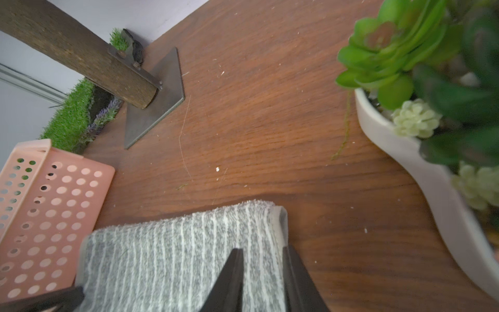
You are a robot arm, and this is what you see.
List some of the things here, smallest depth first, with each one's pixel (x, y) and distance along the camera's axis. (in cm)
green succulent plant: [415, 118], 7.9 cm
green succulent plant: [381, 51], 8.9 cm
gray striped towel: [174, 264], 16.6 cm
metal base plate: [139, 121], 31.8 cm
artificial green grass: [116, 40], 43.1 cm
artificial green grass: [65, 129], 45.2 cm

